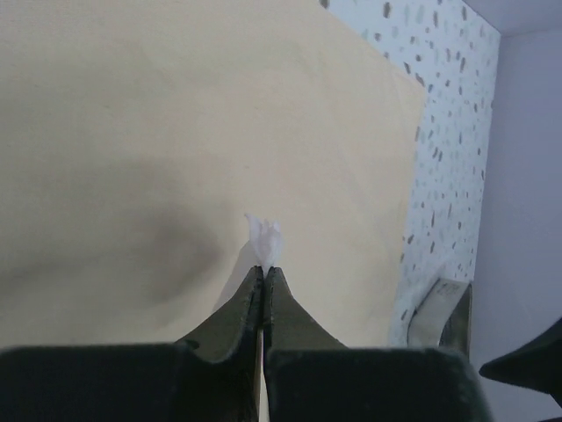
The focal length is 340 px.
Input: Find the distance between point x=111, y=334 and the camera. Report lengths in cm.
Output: 16.8 centimetres
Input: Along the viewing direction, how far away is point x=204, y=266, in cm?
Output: 20.3 centimetres
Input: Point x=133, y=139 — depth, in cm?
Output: 16.2 centimetres
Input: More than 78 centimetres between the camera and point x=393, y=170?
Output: no
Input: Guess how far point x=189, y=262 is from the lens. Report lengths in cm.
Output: 19.5 centimetres
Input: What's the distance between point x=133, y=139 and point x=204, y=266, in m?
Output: 0.082 metres
